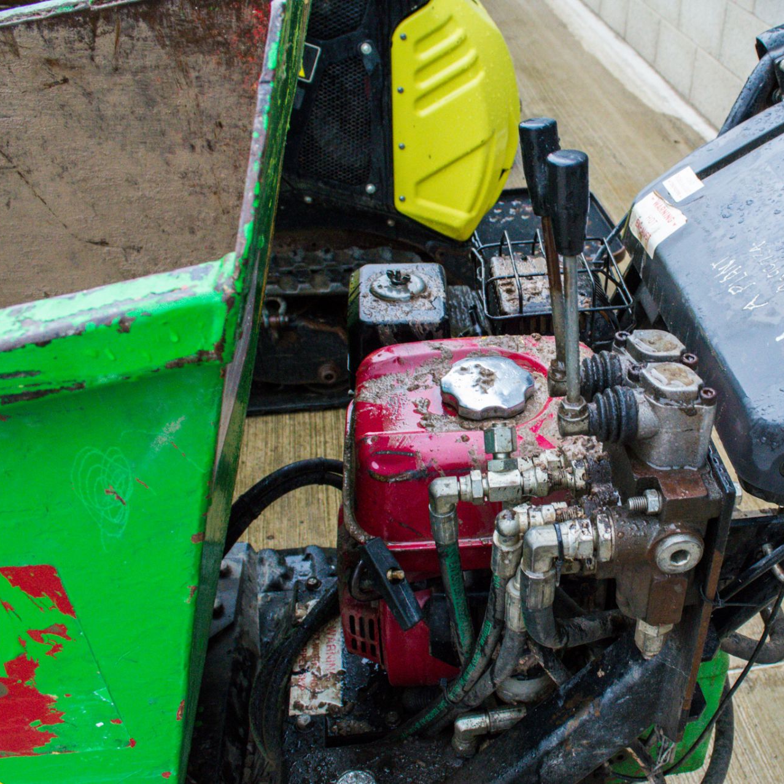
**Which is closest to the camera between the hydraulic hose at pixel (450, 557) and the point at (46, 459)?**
the point at (46, 459)

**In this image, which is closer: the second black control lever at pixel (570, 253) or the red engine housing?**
the second black control lever

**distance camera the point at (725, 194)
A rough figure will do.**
1.3 meters

